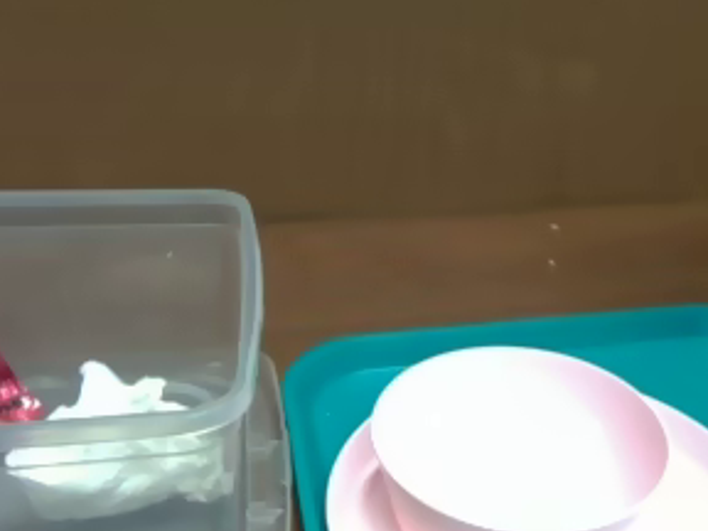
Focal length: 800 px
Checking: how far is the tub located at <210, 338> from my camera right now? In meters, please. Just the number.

0.423

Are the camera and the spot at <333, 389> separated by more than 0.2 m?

yes

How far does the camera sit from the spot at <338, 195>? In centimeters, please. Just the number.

63.4

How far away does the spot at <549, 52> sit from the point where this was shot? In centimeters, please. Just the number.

61.2

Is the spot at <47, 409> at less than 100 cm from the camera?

yes

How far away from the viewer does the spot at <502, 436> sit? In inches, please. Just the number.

14.1

